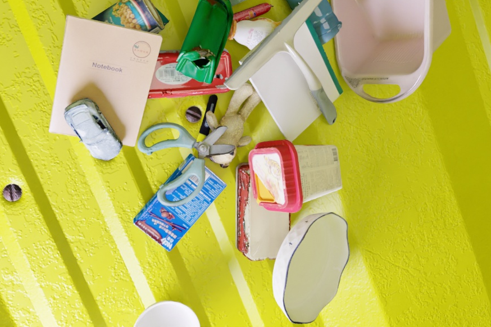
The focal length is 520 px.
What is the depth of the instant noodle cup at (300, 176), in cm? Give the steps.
Edges: (251, 176), (341, 176)
Actual span ≈ 14.9 cm
Span in pixels = 341 - 251 = 90 px
Distance = focal length × actual span / span in pixels = 520 × 14.9 / 90 = 86.1 cm
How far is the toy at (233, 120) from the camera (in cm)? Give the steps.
Edges: (258, 105), (209, 158)
Actual span ≈ 12.8 cm
Span in pixels = √((258 - 209)² + (158 - 105)²) = 72 px
Distance = focal length × actual span / span in pixels = 520 × 12.8 / 72 = 92.4 cm
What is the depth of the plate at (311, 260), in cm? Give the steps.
Edges: (332, 212), (294, 323)
Actual span ≈ 21.2 cm
Span in pixels = √((332 - 294)² + (323 - 212)²) = 117 px
Distance = focal length × actual span / span in pixels = 520 × 21.2 / 117 = 94.2 cm
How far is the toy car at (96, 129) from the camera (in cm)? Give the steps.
Edges: (74, 101), (112, 159)
Actual span ≈ 11.2 cm
Span in pixels = √((112 - 74)² + (159 - 101)²) = 69 px
Distance = focal length × actual span / span in pixels = 520 × 11.2 / 69 = 84.4 cm
